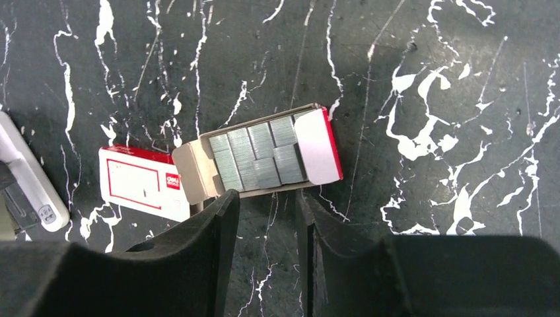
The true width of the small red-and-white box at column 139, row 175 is 3.9 cm.
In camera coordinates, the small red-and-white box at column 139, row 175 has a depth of 17.5 cm.
